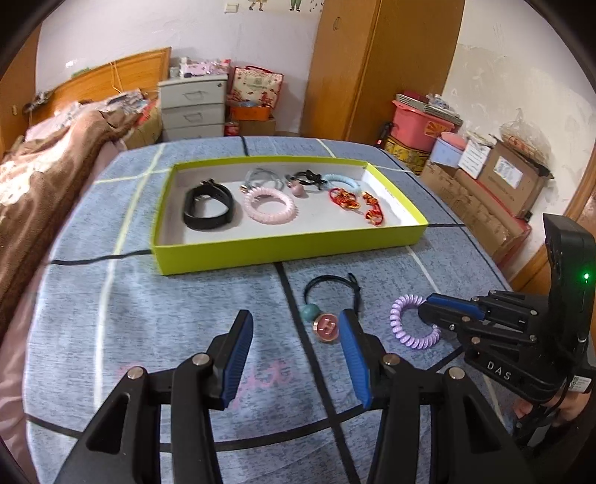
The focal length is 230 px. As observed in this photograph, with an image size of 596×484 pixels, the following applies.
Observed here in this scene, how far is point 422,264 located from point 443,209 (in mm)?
184

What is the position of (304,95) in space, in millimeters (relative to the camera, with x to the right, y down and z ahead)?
(78, -1274, 1492)

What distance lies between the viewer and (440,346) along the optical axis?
16.2cm

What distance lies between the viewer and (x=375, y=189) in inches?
12.32

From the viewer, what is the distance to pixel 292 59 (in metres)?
1.244

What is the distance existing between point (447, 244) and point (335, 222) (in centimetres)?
16.7

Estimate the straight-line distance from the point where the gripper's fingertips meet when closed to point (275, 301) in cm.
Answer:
4.6

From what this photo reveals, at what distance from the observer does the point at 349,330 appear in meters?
0.098

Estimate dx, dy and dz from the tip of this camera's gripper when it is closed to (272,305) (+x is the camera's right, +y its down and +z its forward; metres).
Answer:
(-0.016, 0.003, 0.040)

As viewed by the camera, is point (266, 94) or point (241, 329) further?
point (266, 94)

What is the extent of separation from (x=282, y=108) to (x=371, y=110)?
2.947 feet

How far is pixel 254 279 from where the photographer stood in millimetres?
184

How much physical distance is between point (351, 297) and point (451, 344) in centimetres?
11.0

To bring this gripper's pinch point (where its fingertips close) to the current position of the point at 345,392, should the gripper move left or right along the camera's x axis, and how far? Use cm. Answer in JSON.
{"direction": "right", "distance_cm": 3.4}

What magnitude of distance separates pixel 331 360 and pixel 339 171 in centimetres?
26.4

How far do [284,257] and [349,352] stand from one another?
11.5 cm

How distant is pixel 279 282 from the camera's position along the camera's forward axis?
18.7cm

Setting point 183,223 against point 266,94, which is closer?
point 183,223

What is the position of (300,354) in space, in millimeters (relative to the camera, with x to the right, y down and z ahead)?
(4, 67, 146)

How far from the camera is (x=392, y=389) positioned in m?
0.061

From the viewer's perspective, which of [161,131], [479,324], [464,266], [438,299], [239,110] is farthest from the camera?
[239,110]

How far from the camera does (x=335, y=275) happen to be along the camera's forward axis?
7.74 inches

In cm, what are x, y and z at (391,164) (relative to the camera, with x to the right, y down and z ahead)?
(20.1, -19.0, 41.9)

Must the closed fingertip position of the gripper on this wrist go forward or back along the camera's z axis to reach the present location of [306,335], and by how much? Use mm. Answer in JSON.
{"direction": "forward", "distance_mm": 27}

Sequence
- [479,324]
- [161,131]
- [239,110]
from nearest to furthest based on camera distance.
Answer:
[479,324], [161,131], [239,110]

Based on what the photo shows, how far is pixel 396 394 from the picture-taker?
0.058 metres

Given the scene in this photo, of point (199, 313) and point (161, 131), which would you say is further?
point (161, 131)
